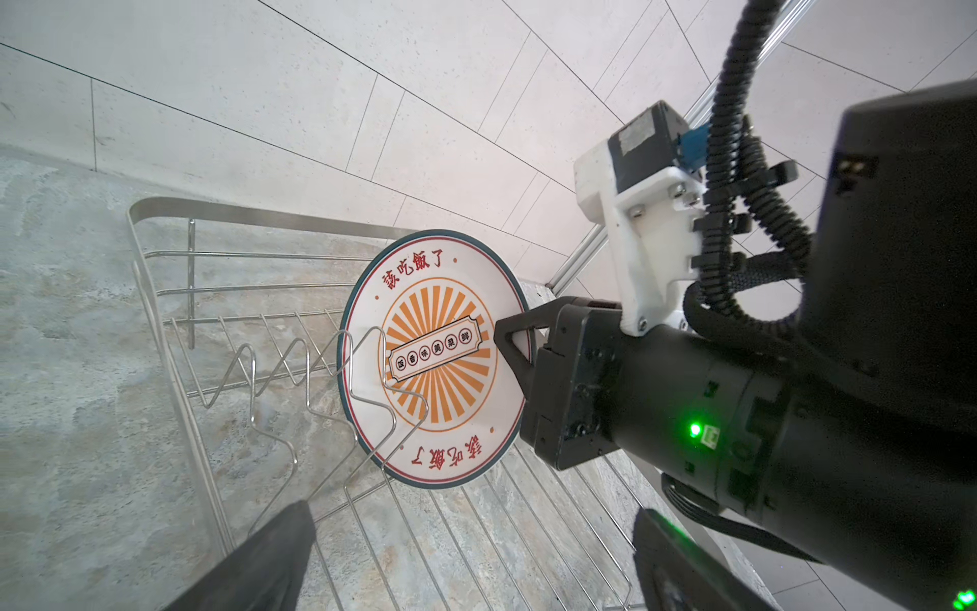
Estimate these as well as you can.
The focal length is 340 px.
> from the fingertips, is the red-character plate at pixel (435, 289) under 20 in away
Yes.
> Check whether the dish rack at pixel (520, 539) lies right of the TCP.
Yes.
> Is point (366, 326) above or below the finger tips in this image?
Point (366, 326) appears above the finger tips in the image.
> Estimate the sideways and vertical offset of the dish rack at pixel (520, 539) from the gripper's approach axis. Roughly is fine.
Shift 2 in right and 9 in down.
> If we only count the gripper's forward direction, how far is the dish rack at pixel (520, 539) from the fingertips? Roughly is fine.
6 in from the fingertips.
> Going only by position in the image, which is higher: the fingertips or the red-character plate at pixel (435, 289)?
In the image, the red-character plate at pixel (435, 289) appears higher than the fingertips.
